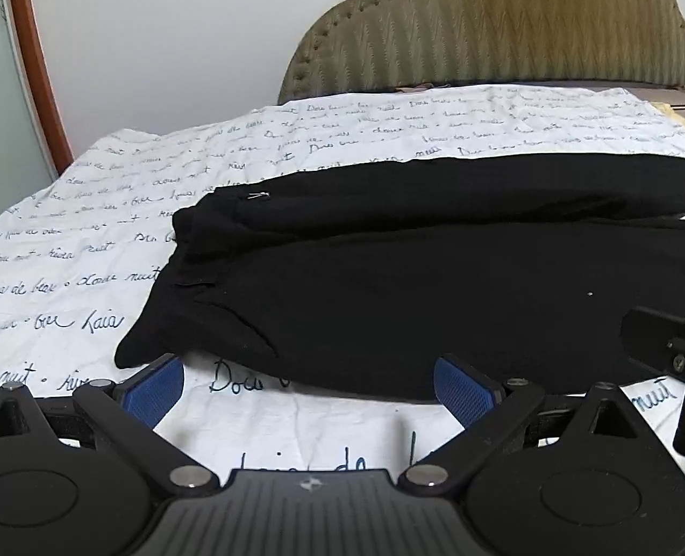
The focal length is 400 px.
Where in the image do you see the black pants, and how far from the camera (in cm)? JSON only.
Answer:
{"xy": [421, 291], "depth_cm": 26.3}

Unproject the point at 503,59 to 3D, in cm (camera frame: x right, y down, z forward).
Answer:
(53.1, -69.1, 108.2)

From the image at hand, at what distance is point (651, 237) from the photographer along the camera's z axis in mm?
275

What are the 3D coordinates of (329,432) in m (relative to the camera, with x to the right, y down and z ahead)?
(-0.006, 0.076, 0.189)

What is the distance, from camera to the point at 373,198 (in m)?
0.347

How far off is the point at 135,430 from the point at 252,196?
0.344 m

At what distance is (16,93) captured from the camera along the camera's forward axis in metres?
0.820

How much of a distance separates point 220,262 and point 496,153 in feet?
1.187

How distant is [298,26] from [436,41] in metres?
0.411

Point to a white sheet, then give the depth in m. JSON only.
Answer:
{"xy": [45, 280], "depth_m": 0.340}

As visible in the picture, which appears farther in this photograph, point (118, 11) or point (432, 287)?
point (118, 11)

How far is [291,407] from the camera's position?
20.4cm

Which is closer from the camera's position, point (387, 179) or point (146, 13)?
point (387, 179)

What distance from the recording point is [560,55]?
1.082 metres

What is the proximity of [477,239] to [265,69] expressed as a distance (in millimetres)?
993

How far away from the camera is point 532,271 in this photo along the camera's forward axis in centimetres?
26.5

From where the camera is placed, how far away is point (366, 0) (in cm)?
95.5

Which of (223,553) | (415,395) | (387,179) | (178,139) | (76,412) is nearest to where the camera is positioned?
(223,553)

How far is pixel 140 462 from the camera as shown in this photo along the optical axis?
0.204 ft
